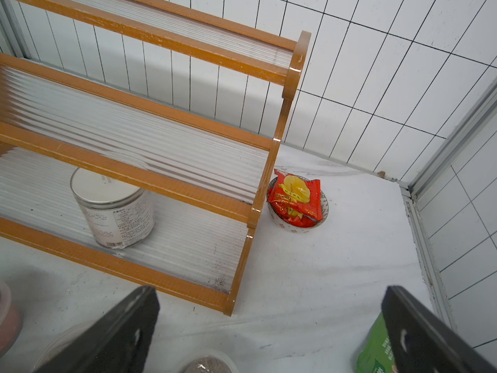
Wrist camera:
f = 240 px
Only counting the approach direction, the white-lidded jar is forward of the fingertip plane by 175 mm.
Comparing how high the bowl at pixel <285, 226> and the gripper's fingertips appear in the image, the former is higher.
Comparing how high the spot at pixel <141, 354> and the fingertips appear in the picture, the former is lower.
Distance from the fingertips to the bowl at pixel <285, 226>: 322 mm.
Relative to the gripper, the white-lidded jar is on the left.
